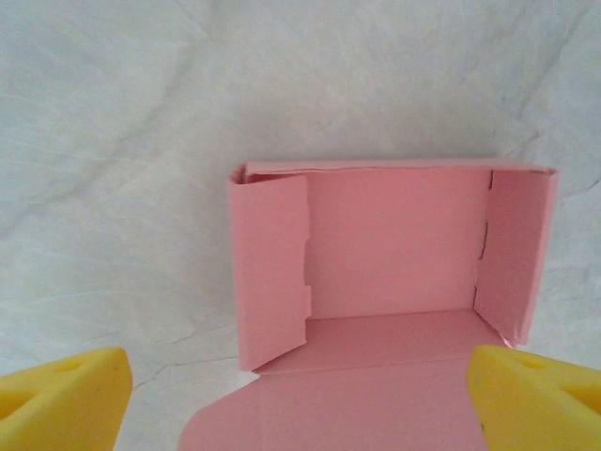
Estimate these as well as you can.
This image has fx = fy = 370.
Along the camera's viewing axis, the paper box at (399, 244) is 0.224 metres out.
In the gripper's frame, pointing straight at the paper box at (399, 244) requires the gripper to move down.
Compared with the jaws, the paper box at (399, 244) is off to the right.
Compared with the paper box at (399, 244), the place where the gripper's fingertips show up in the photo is lower.
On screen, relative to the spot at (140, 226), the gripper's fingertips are lower.
